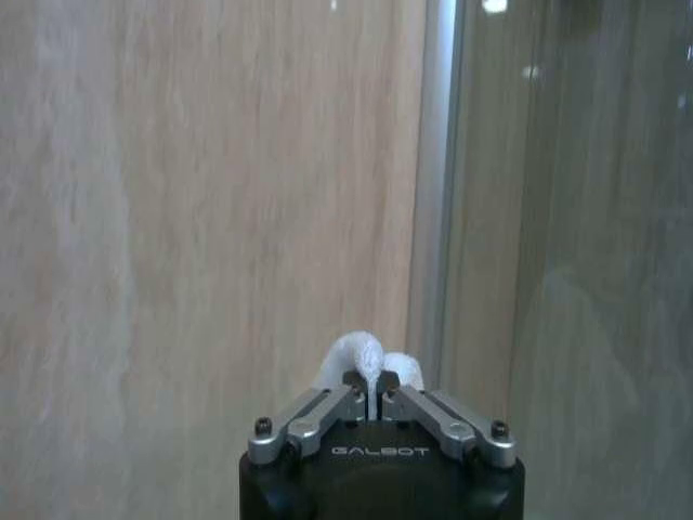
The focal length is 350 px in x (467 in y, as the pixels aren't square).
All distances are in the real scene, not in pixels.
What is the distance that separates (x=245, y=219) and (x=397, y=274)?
217 mm

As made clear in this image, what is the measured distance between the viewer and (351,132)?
34.5 centimetres

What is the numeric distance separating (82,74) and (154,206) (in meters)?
0.06

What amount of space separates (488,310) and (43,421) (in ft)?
1.27

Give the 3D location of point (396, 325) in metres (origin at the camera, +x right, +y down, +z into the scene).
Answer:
(0.054, 0.058, 0.437)

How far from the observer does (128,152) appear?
0.21 m

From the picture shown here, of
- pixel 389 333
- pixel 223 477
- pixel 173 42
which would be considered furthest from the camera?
pixel 389 333

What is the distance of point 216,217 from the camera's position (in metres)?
0.25

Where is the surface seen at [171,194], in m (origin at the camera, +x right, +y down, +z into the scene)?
(-0.116, -0.033, 0.224)

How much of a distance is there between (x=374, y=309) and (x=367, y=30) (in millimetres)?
218

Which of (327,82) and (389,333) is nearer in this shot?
(327,82)

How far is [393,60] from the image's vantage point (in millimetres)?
387

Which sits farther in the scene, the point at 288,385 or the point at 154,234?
the point at 288,385

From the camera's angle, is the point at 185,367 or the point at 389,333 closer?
the point at 185,367

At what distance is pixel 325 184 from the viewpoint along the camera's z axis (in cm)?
32.4

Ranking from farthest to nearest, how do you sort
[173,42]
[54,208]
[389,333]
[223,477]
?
[389,333] → [223,477] → [173,42] → [54,208]

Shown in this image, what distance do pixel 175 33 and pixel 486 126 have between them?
324 mm

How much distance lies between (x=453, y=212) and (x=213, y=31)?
12.18 inches

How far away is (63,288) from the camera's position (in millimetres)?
190

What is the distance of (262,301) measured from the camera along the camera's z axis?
11.14 inches

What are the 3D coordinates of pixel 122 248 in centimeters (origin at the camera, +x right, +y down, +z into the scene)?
(-13.7, -0.6, 20.8)

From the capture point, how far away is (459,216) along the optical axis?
0.44 m

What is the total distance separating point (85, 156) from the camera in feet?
0.63
